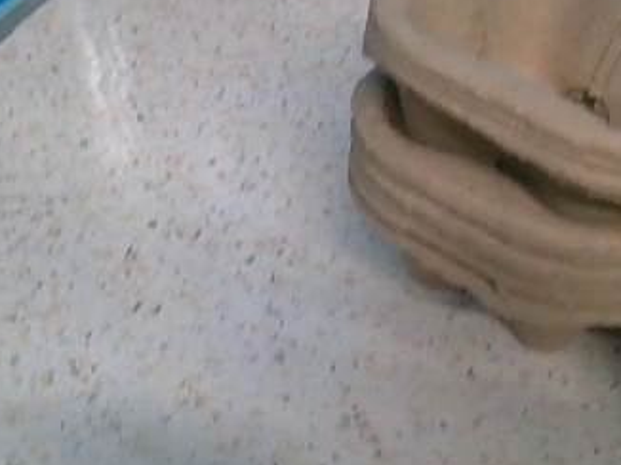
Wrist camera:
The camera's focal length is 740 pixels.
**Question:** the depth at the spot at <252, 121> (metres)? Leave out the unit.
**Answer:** 0.323

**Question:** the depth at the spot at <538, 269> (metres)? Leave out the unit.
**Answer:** 0.181

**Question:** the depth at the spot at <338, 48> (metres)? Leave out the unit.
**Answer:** 0.365

